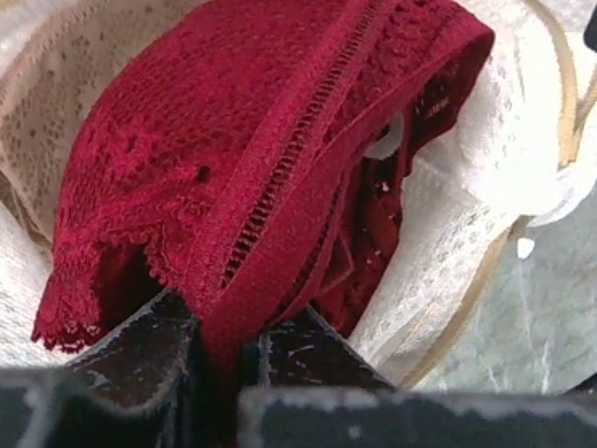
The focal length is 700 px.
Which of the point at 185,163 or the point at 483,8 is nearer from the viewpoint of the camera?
the point at 185,163

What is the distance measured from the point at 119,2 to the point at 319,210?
8.9 centimetres

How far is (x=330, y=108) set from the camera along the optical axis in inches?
4.23

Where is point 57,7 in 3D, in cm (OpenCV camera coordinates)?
(-5.6, -5.1, 15.7)

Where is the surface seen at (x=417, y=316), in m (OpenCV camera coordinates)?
(0.033, 0.025, 0.197)

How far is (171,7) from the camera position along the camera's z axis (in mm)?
166

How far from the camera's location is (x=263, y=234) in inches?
3.78

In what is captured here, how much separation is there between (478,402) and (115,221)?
9.1cm

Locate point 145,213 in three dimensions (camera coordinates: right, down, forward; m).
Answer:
(-0.025, -0.002, 0.112)

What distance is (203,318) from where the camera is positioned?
0.095 metres

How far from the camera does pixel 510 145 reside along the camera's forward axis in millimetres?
177

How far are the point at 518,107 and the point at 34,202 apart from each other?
136 millimetres

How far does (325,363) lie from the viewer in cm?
8.3

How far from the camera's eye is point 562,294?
338 mm

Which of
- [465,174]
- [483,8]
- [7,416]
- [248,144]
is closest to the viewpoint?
[7,416]

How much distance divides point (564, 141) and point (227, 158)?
0.107 meters

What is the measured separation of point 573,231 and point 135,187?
0.268 metres

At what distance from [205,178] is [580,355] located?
0.287 m

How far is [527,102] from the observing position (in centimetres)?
17.3

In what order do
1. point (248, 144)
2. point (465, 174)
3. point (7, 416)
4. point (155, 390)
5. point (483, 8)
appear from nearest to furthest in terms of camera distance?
1. point (7, 416)
2. point (155, 390)
3. point (248, 144)
4. point (483, 8)
5. point (465, 174)

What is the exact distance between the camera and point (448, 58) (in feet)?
0.407

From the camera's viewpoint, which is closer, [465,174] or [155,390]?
[155,390]
